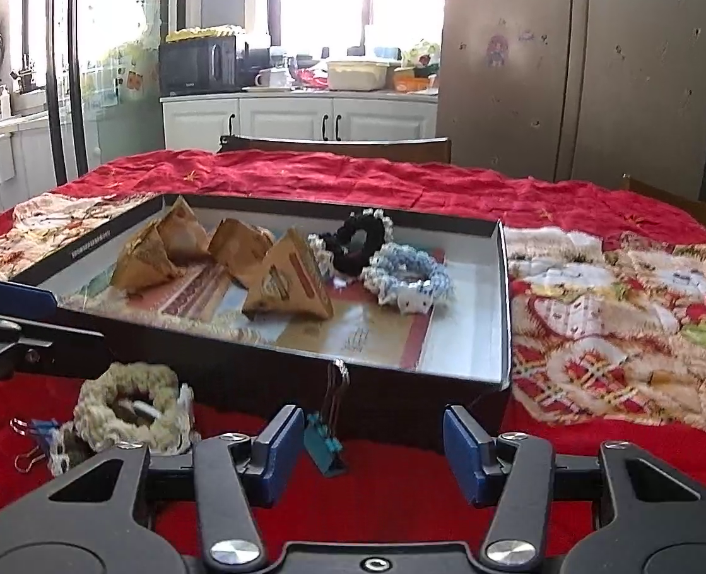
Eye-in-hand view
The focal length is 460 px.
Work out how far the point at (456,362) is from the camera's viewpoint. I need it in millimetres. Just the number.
252
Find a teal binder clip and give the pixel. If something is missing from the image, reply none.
(325,450)
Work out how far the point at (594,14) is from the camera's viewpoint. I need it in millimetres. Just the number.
1105
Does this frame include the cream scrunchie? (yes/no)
Yes.
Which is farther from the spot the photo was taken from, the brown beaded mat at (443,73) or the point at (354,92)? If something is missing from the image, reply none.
none
